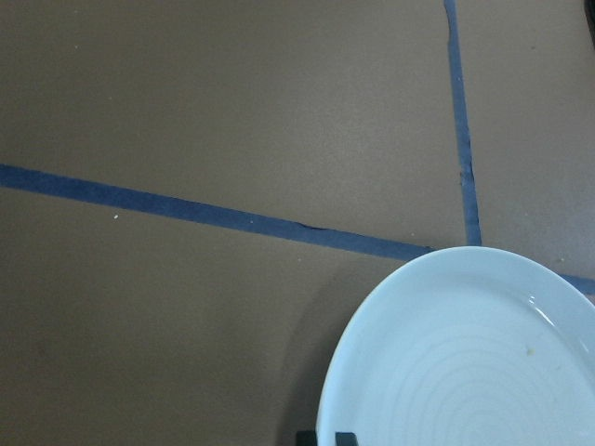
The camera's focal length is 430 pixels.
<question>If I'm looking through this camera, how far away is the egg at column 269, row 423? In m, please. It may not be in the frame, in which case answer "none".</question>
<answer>none</answer>
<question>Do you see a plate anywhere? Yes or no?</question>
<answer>yes</answer>
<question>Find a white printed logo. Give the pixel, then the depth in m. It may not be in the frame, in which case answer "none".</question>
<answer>none</answer>
